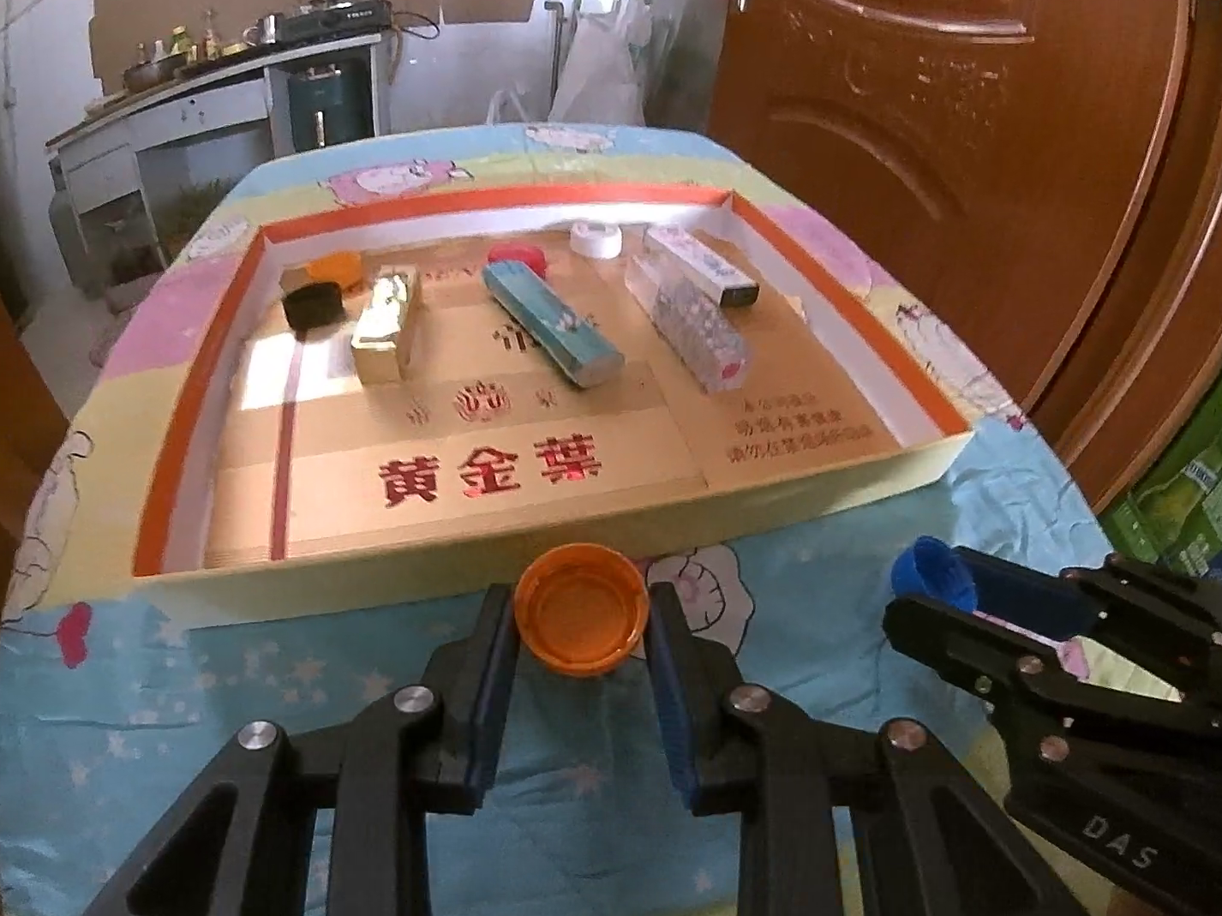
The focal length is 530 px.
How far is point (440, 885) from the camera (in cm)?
9.6
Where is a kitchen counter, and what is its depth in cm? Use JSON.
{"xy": [228, 95], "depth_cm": 96.4}
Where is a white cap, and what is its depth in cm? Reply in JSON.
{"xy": [596, 238], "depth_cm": 27.7}
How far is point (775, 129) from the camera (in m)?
0.737
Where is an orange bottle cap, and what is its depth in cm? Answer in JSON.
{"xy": [581, 607], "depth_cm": 11.5}
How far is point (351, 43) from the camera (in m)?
0.983
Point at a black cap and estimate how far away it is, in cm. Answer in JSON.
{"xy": [314, 306], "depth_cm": 21.3}
